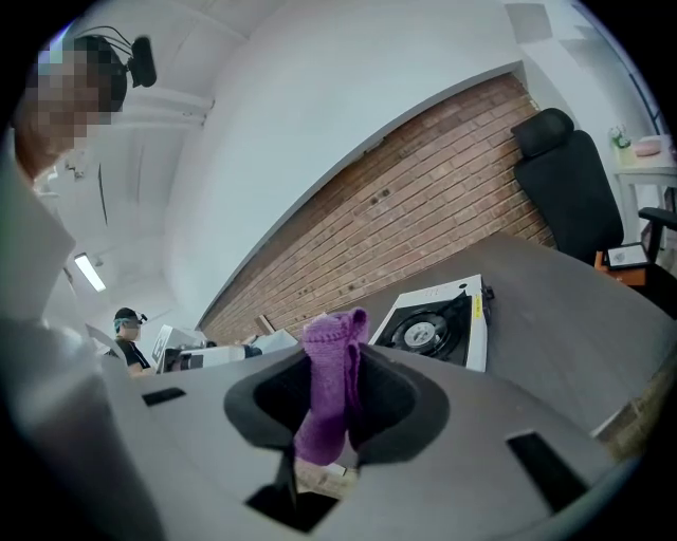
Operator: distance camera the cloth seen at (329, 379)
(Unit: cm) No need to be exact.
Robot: I'd estimate 9 cm.
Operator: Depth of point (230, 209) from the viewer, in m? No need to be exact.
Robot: 1.03 m.
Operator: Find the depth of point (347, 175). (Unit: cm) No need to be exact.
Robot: Approximately 79 cm.
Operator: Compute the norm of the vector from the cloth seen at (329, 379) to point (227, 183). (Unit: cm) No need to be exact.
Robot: About 137 cm apart.
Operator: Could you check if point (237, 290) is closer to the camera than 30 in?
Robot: no
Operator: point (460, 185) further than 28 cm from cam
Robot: yes
